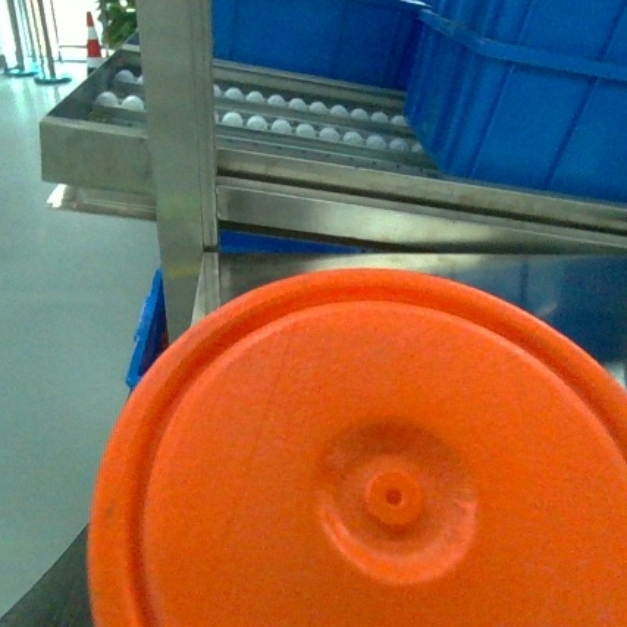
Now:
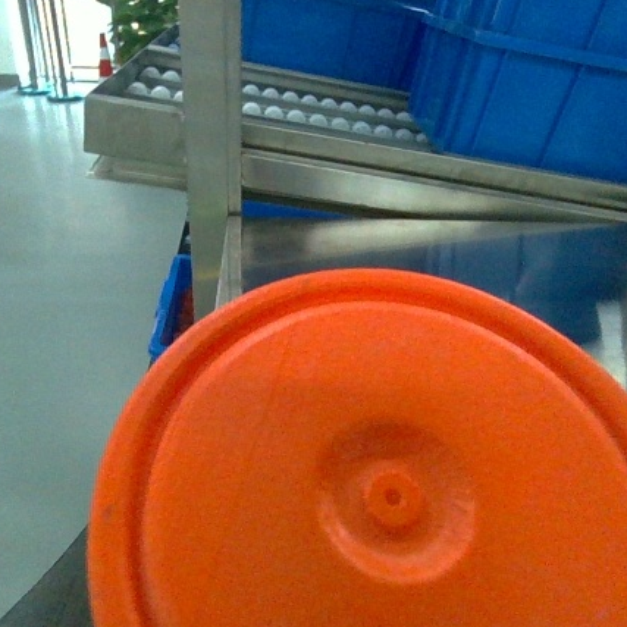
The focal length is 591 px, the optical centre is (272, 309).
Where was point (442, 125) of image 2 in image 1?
[441, 140]
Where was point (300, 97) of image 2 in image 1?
[287, 101]
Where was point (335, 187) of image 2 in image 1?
[322, 219]
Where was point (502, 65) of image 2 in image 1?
[508, 78]
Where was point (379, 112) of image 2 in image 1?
[372, 116]
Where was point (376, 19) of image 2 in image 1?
[370, 13]
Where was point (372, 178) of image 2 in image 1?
[362, 208]
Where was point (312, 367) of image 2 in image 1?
moved
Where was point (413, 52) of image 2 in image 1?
[409, 47]
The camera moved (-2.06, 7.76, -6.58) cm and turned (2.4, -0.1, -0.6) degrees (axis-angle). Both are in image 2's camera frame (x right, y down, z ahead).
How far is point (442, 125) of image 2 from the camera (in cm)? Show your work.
Same point in image 1: (441, 140)
Lens distortion: small
Corrected for the turn = (441, 140) rotated by (-2.4, 0.1, 0.6) degrees = (442, 168)
Shift in y = 168 − 125 = 43 px
Pixels from centre = 168 − 309 = -141 px
Depth = (focal length × move down − pixels from centre × move ahead) / shift = (591 × 7.76 − (-141) × (-6.58)) / 43 = (4586.16 − 927.78) / 43 = 3658.38 / 43 = 85.1 cm
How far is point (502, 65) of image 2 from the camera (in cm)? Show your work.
Same point in image 1: (508, 78)
Lens distortion: small
Corrected for the turn = (508, 78) rotated by (-2.4, 0.1, 0.6) degrees = (508, 108)
Shift in y = 108 − 65 = 43 px
Pixels from centre = 108 − 309 = -201 px
Depth = (focal length × move down − pixels from centre × move ahead) / shift = (591 × 7.76 − (-201) × (-6.58)) / 43 = (4586.16 − 1322.58) / 43 = 3263.58 / 43 = 75.9 cm
